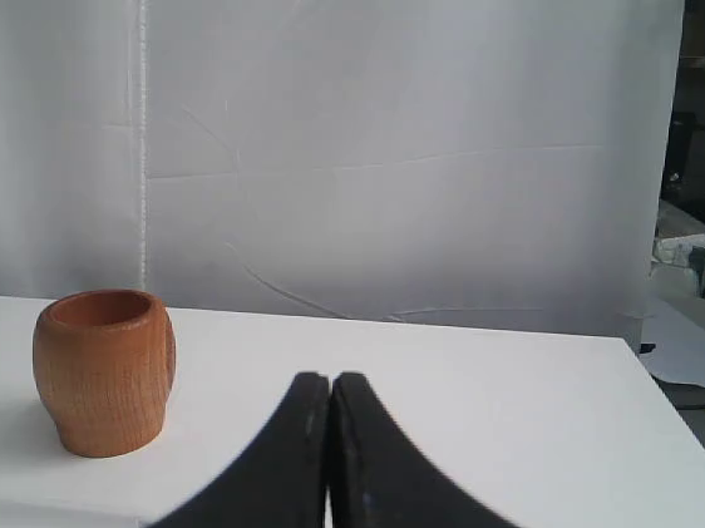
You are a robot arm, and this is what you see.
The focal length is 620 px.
(1) Question for the scene: gripper goes 20 inches ahead in its facing direction — is the mortar still beyond it? Yes or no?
Solution: no
(2) is the mortar left of the jaws
Yes or no?
Solution: yes
